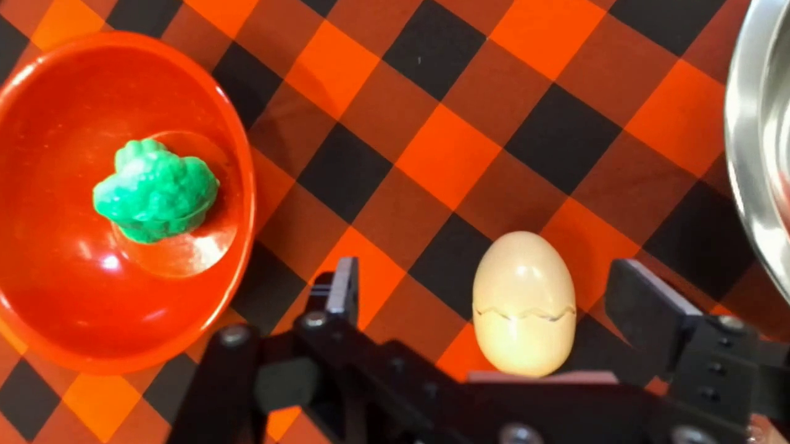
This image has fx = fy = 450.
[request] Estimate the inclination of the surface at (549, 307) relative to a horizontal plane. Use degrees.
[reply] roughly 18°
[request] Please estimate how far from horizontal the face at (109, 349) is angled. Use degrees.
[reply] roughly 75°
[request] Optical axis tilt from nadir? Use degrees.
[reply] roughly 12°
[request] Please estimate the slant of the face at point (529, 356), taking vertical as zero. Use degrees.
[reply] roughly 73°
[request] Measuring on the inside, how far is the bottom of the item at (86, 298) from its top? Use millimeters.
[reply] roughly 55 mm
